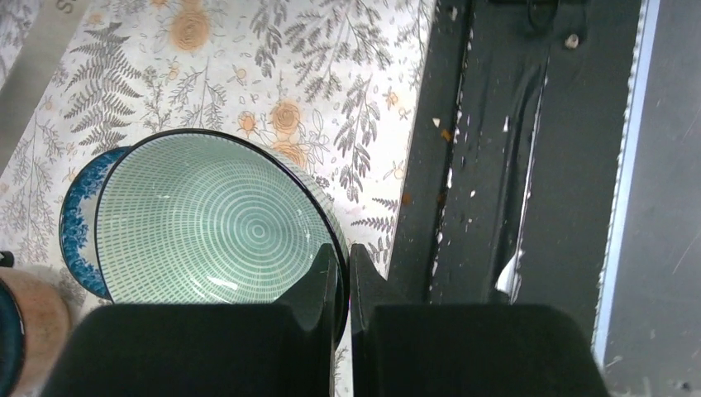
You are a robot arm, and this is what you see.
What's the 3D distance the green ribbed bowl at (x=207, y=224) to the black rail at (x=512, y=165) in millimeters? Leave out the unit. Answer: 224
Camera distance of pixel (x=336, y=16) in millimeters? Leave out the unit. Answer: 316
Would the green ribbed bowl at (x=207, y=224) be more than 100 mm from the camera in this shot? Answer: Yes.
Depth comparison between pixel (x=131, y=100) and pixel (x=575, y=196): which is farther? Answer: pixel (x=131, y=100)
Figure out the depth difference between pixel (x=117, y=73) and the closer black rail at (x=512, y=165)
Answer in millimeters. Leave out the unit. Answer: 93
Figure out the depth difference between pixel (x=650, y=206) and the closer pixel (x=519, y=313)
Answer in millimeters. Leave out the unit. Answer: 216
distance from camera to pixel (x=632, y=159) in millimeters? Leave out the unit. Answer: 255
